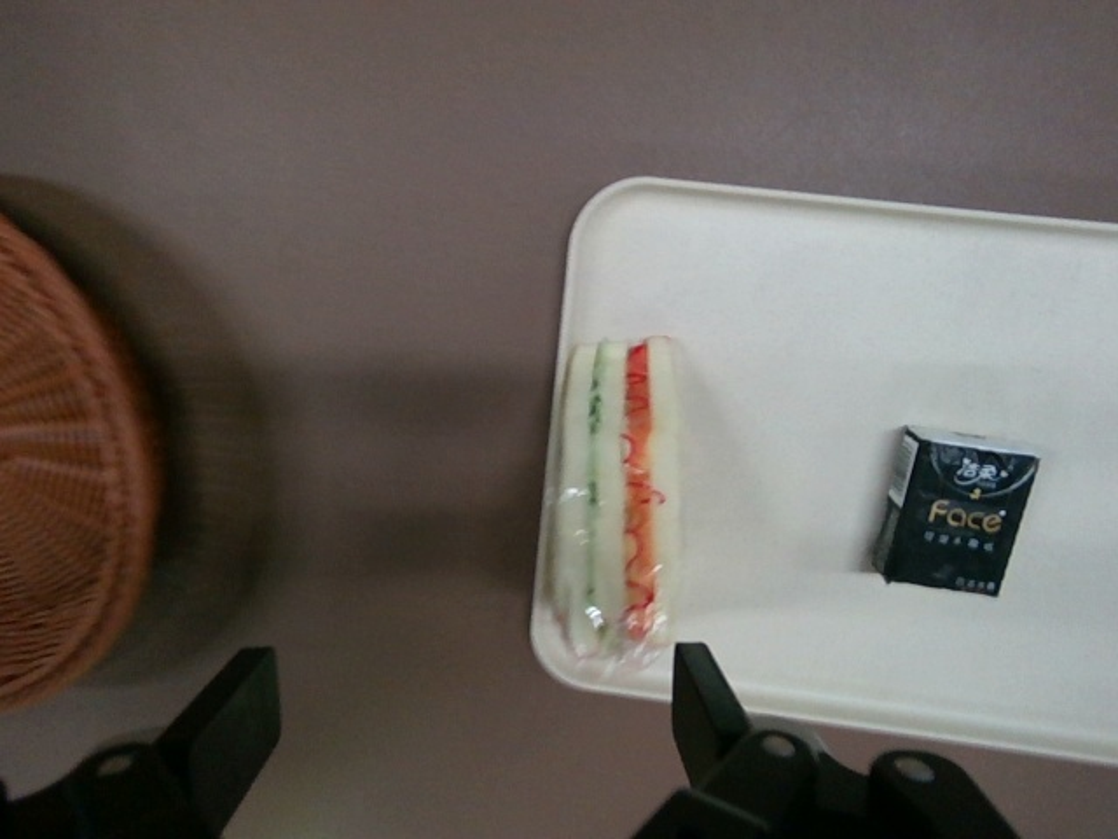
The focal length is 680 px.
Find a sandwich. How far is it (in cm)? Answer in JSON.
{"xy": [612, 502], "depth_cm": 30.3}
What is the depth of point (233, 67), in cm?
32.1
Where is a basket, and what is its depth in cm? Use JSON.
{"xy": [62, 507], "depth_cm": 36.7}
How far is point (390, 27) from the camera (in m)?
0.31
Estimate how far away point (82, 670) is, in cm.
34.6
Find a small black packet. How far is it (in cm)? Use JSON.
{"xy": [956, 511], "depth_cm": 30.9}
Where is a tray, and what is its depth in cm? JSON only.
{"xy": [821, 280], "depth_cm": 31.7}
